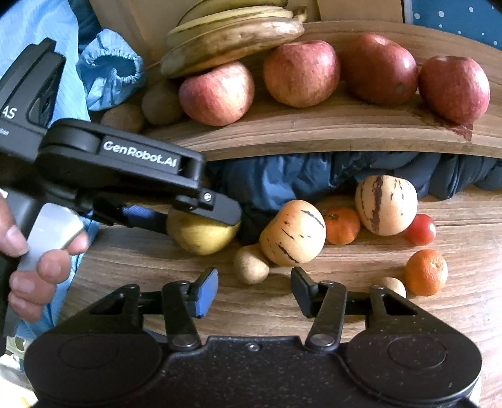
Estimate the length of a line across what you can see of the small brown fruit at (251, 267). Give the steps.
Actual size ≈ 2.9 cm
Edge pixels: (242, 247), (259, 282)
Apparent size = √((259 - 242)² + (282 - 247)²) = 39 px
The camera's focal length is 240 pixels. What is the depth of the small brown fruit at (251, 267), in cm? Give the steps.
Distance from the camera = focal length · actual size / apparent size = 240 · 2.9 / 39 = 17.8 cm
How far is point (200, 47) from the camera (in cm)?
13.3
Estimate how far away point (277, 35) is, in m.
0.130
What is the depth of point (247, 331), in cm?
15.0
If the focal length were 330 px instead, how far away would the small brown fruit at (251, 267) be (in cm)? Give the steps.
Distance from the camera = focal length · actual size / apparent size = 330 · 2.9 / 39 = 24.5 cm
